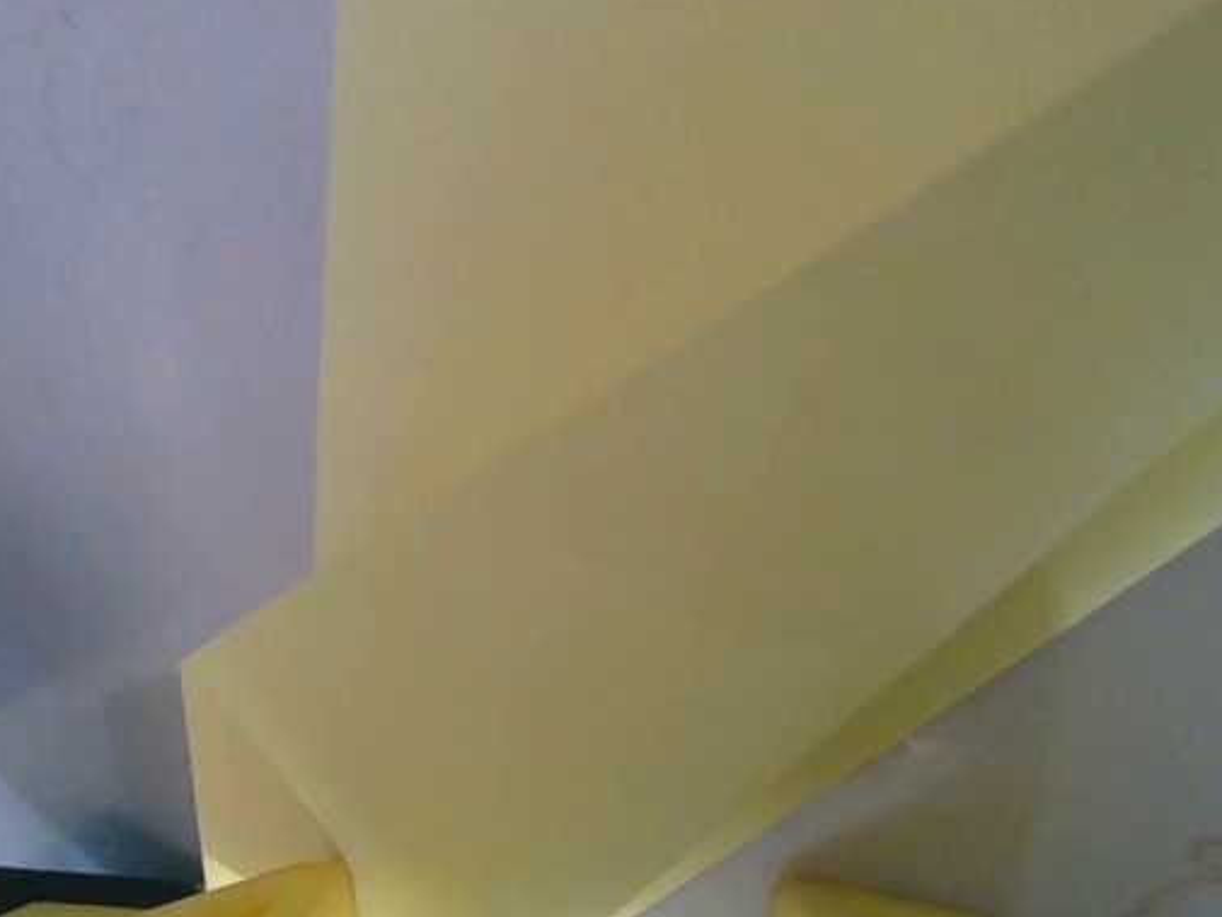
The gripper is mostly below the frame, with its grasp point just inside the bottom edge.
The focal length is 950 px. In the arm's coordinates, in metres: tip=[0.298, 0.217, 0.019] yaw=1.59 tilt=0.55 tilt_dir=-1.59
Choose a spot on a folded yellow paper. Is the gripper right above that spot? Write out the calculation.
Folded yellow paper: pixel (763, 475)
Where the gripper would land: (605, 877)
Error right in the image: about 0.013 m
Error up in the image: about 0.046 m
Image right, in the arm's axes = (cos(yaw), sin(yaw)) = (cos(1.59), sin(1.59)) = (-0.019, 1.000)
Image up, in the arm's axes = (-sin(yaw), cos(yaw)) = (-1.000, -0.019)
Move = error right * image right + error up * image up = 0.013 * (-0.019, 1.000) + 0.046 * (-1.000, -0.019) = (-0.046, 0.012) m
Target = tip + move = (0.298, 0.217) + (-0.046, 0.012) = (0.252, 0.229) m
Distance to move = sqrt((-0.046)^2 + 0.012^2) = 0.048 m
Lined up (within 0.02 m)? 0.048 >= 0.02, so no
